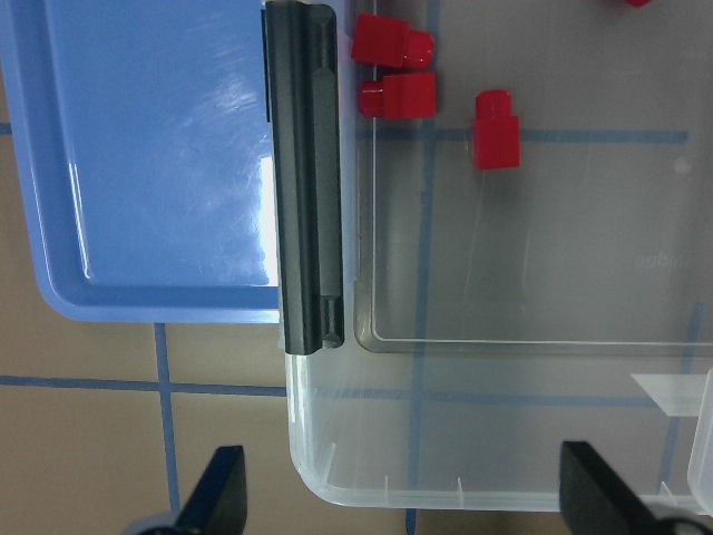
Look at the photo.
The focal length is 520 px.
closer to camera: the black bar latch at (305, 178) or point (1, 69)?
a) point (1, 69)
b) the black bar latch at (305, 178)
b) the black bar latch at (305, 178)
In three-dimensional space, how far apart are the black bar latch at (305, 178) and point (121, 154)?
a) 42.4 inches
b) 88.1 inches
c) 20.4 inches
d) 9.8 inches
d) 9.8 inches
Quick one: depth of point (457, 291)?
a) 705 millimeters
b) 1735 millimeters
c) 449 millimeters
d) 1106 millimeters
c) 449 millimeters
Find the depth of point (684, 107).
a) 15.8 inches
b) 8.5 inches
a) 15.8 inches
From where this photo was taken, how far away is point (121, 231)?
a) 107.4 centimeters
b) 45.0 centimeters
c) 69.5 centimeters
b) 45.0 centimeters
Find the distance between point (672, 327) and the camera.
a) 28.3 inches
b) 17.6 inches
b) 17.6 inches
